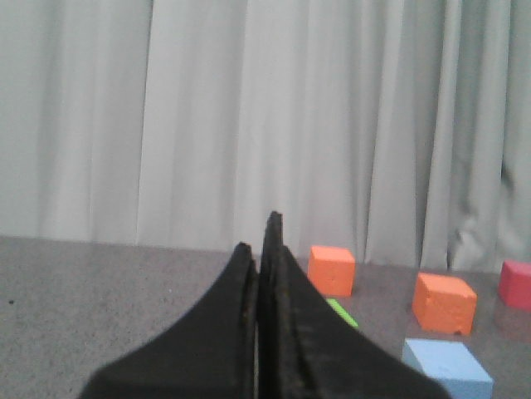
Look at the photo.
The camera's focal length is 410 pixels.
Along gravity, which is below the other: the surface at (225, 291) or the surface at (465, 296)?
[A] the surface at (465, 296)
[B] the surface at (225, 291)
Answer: [A]
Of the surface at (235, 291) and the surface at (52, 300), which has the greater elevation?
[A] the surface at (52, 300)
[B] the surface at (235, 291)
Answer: [B]
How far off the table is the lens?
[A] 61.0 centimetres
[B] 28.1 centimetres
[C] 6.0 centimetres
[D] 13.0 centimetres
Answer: [B]
